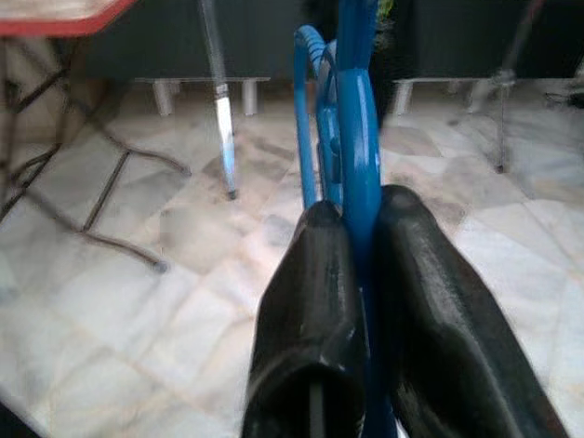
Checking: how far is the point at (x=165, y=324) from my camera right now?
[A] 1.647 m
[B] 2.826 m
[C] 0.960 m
C
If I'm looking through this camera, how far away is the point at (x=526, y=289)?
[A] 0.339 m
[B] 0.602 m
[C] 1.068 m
C
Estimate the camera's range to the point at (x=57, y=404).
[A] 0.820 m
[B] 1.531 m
A
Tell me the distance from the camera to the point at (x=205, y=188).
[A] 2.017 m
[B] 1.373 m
B
